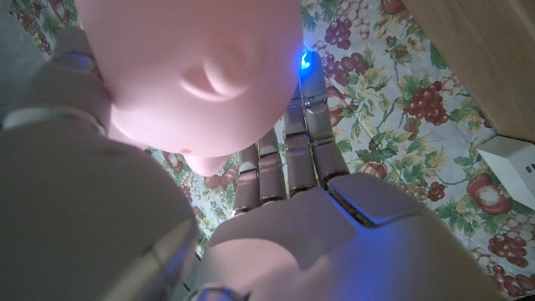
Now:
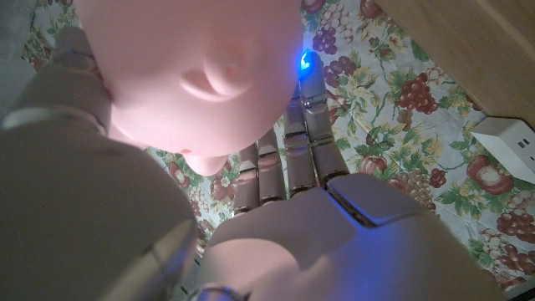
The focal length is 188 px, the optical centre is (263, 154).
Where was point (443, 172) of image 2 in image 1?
[443, 186]
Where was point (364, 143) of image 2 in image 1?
[366, 148]
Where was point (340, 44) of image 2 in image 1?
[355, 39]
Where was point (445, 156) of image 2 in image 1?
[447, 171]
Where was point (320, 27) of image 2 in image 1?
[335, 17]
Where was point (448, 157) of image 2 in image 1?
[450, 172]
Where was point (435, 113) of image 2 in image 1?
[444, 125]
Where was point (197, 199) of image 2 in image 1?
[189, 185]
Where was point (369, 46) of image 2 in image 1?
[385, 45]
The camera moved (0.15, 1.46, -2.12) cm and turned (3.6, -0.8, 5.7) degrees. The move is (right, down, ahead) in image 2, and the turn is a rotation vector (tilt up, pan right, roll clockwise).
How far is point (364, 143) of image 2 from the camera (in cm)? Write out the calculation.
Match in image 1: (366, 148)
Lens distortion: small
Corrected for the turn = (366, 148) rotated by (-3.6, 0.8, -5.7) degrees = (369, 149)
Shift in y = 149 - 143 = 6 px, too small to triangulate
Depth ≈ 48.0 cm
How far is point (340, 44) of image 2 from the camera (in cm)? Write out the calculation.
Match in image 1: (355, 39)
Lens distortion: small, but non-square pixels can throw off triangulation
Depth ≈ 45.4 cm
